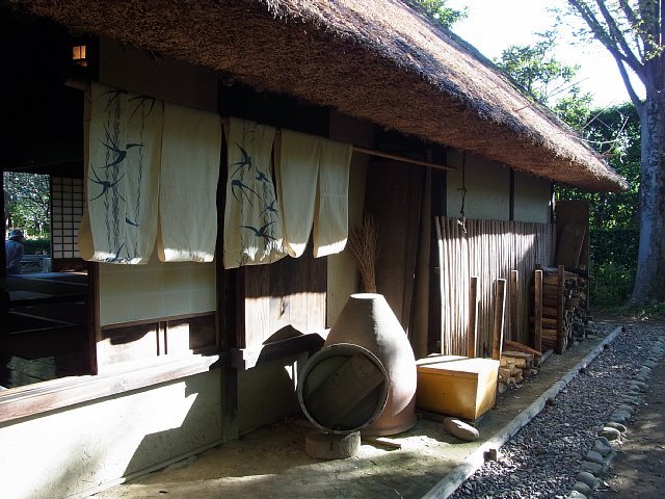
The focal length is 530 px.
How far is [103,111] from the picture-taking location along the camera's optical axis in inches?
124

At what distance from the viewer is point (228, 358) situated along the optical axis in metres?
4.25

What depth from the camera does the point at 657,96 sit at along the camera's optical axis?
42.3ft

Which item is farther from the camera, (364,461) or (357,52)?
(364,461)

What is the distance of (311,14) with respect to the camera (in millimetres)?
2891

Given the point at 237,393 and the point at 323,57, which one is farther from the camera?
the point at 237,393

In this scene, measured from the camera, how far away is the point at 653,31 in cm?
1325

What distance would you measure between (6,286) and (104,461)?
4.90 metres

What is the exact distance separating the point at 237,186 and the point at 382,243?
237 cm

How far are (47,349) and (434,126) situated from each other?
434 centimetres

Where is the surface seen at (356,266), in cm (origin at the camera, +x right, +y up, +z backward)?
(27, -19, -583)

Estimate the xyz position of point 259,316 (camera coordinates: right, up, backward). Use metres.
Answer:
(-0.61, -0.56, -4.41)

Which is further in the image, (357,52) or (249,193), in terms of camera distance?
(249,193)

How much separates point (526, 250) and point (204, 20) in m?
7.03

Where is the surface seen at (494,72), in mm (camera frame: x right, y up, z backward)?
(2935, 3219, -9570)

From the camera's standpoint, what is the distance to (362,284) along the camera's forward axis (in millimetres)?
5867

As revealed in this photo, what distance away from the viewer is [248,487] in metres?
3.58

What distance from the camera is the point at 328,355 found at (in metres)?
4.37

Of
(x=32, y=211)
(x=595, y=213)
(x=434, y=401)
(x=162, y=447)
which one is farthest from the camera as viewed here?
(x=32, y=211)

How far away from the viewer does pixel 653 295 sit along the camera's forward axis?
12758mm

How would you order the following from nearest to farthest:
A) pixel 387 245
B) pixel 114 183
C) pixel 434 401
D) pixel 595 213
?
1. pixel 114 183
2. pixel 434 401
3. pixel 387 245
4. pixel 595 213

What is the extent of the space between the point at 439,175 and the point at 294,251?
2.54 meters

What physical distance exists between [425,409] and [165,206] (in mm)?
3113
